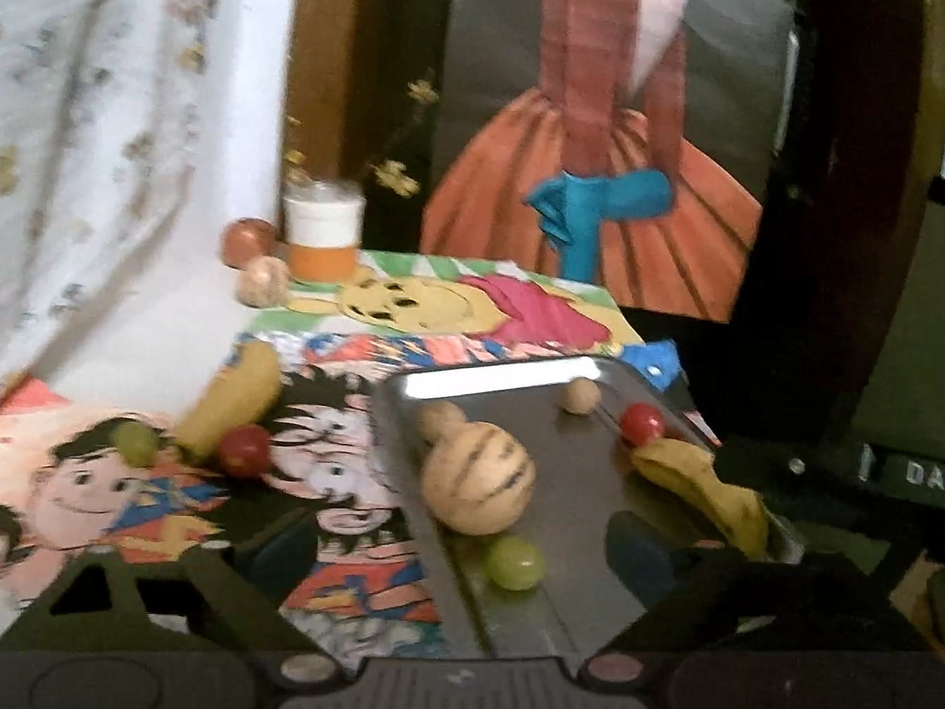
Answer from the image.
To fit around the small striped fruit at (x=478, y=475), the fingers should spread 0.053 m.
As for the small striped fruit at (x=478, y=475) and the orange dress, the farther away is the orange dress.
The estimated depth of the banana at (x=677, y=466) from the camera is 0.282 m.
